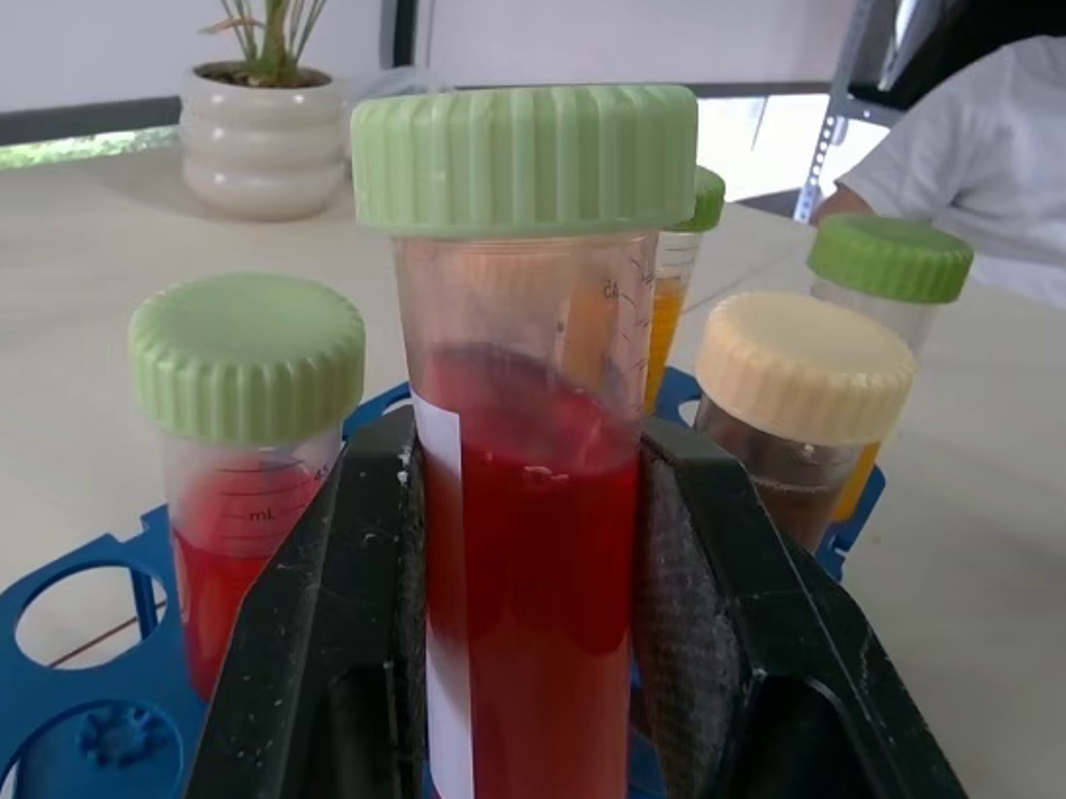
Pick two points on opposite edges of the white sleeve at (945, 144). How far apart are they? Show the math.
Real span ≈ 10.3 cm
Endpoints: (911, 109), (972, 172)
Apparent span = √((972 − 911)² + (172 − 109)²) = 88 px
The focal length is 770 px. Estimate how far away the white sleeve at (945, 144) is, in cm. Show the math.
Depth = focal length × real span / apparent span = 770 × 10.3 / 88 = 90.1 cm
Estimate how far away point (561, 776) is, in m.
0.09
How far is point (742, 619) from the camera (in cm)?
6.2
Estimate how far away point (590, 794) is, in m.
0.09
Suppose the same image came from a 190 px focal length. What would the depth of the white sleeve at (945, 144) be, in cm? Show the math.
Depth = focal length × real span / apparent span = 190 × 10.3 / 88 = 22.2 cm
